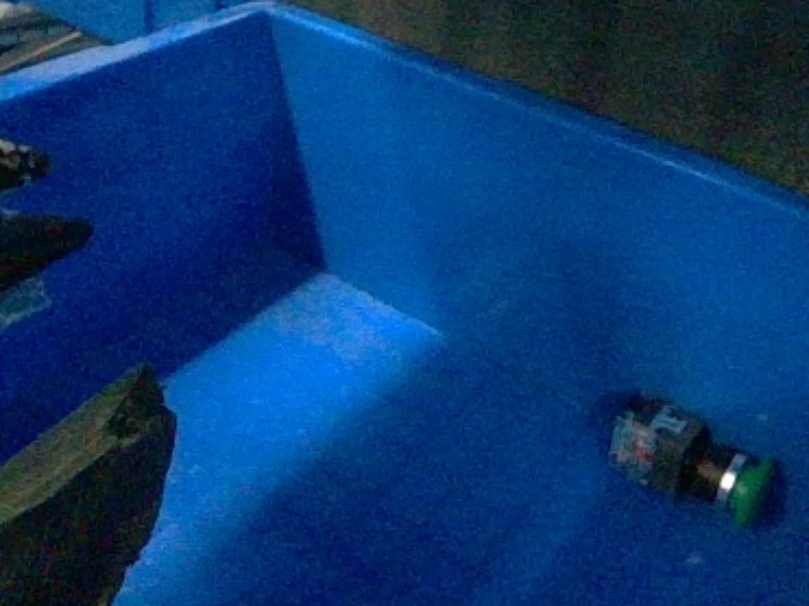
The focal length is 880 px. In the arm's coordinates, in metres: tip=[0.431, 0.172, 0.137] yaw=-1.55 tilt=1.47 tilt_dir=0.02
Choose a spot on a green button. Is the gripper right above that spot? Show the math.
Green button: pixel (690, 461)
Going straight down, the gripper lands: below the picture
Offset right in the picture: about 0.112 m
Offset up in the picture: about 0.206 m
Picture right, in the arm's axes = (cos(yaw), sin(yaw)) = (cos(-1.55), sin(-1.55)) = (0.021, -1.000)
Picture up, in the arm's axes = (-sin(yaw), cos(yaw)) = (1.000, 0.021)
Move = offset right * picture right + offset up * picture up = 0.112 * (0.021, -1.000) + 0.206 * (1.000, 0.021) = (0.208, -0.108) m
Target = tip + move = (0.431, 0.172) + (0.208, -0.108) = (0.639, 0.064) m
Length of the move = sqrt(0.208^2 + (-0.108)^2) = 0.234 m
Lined up (within 0.02 m)? 0.234 >= 0.02, so no
